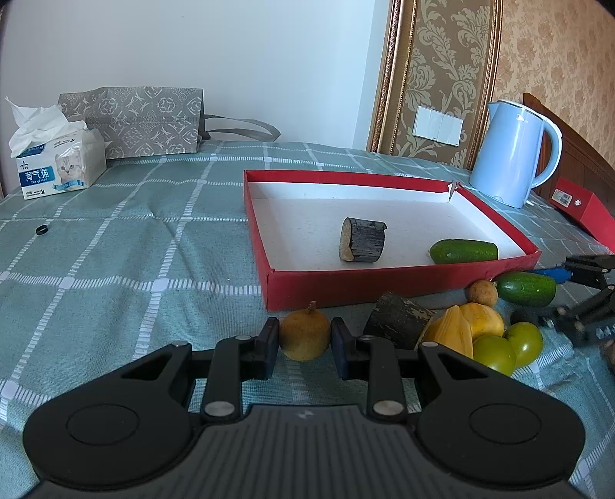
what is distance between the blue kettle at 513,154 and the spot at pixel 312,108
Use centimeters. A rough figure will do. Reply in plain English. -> Straight-line distance, the blue kettle at 513,154 to the spot at pixel 312,108: 54 centimeters.
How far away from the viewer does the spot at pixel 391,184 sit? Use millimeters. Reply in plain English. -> The distance between the lens and the spot at pixel 391,184 is 372 millimeters.
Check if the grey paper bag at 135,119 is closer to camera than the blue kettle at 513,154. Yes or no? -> Yes
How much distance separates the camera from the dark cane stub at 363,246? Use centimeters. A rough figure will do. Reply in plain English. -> The estimated depth of the dark cane stub at 363,246 from the camera is 22 centimeters.
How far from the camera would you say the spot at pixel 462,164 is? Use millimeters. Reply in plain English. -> In camera coordinates, the spot at pixel 462,164 has a depth of 805 millimeters.
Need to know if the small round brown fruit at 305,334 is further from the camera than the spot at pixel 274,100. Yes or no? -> No
